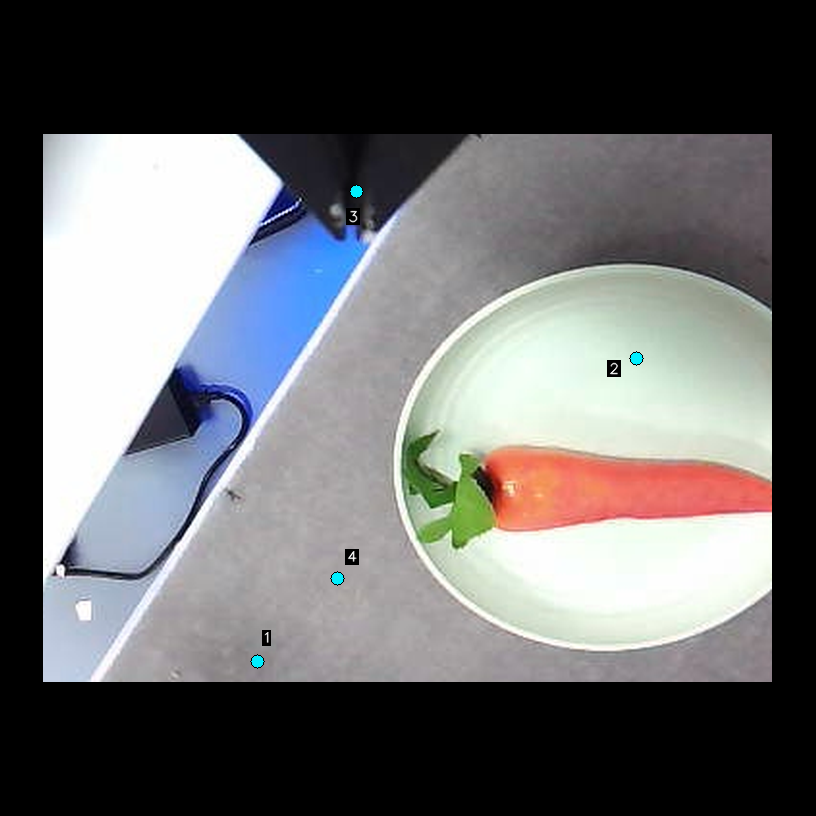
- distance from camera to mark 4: 19 in
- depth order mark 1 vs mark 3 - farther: mark 1
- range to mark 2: 16 in
